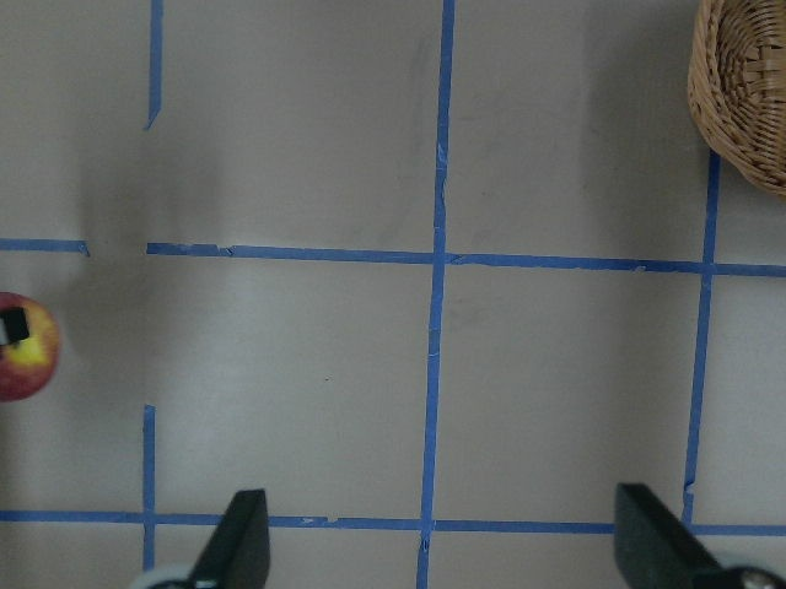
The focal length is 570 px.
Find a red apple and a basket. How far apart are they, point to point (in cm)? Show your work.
Red apple: at (28, 361), depth ≈ 41.1 cm
Basket: at (738, 60), depth ≈ 47.7 cm
Difference in the image plane ≈ 60.5 cm
Depth difference = 47.7 − 41.1 = 6.6 cm
Distance = √(difference in the image plane² + depth difference²) = √(60.5² + 6.6²) = 60.9 cm
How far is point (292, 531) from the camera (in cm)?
50.7
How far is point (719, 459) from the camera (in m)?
0.514
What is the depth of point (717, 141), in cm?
44.0
